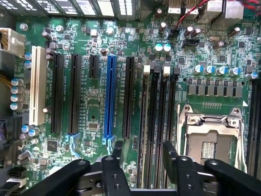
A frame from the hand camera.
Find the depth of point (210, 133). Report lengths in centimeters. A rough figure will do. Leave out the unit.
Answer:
18
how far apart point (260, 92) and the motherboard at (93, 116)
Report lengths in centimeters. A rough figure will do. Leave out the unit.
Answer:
19
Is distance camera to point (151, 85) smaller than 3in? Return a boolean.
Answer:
False
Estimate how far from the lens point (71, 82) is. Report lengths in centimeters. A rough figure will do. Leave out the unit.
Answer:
18
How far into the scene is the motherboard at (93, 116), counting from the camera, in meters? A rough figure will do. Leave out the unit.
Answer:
0.19
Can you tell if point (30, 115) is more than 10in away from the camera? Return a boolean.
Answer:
False
